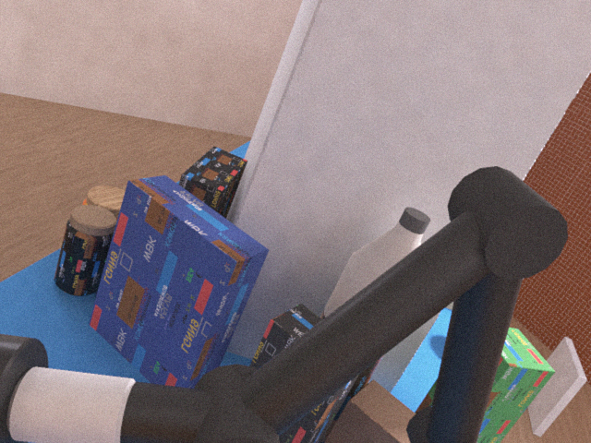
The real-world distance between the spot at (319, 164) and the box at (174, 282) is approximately 21.4 cm.
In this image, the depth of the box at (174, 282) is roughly 59.8 cm.
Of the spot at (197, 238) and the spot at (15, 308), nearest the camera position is the spot at (197, 238).
